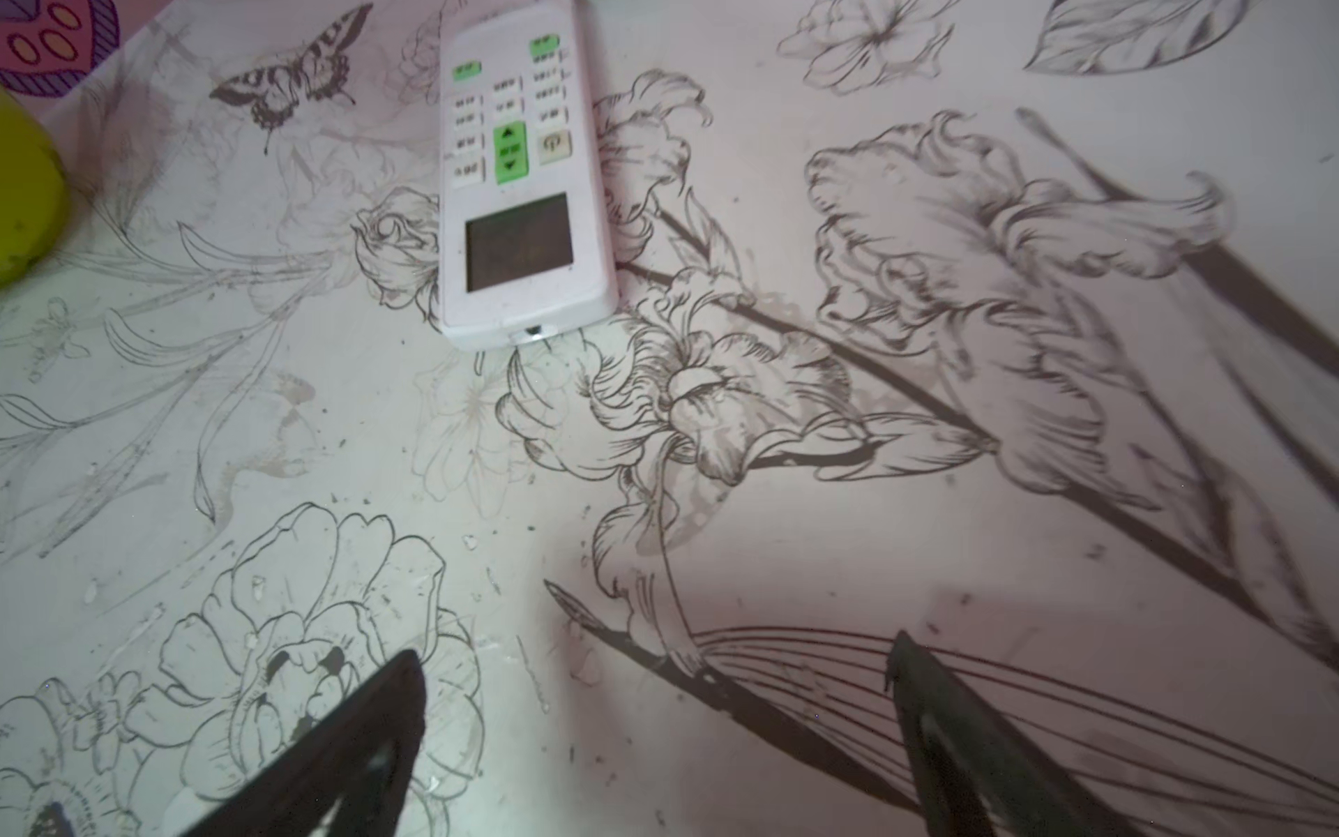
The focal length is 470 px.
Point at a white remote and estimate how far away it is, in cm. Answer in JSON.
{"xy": [523, 245], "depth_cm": 14.8}
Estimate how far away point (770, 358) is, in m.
0.138
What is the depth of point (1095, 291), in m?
0.126
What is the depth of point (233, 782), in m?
0.129
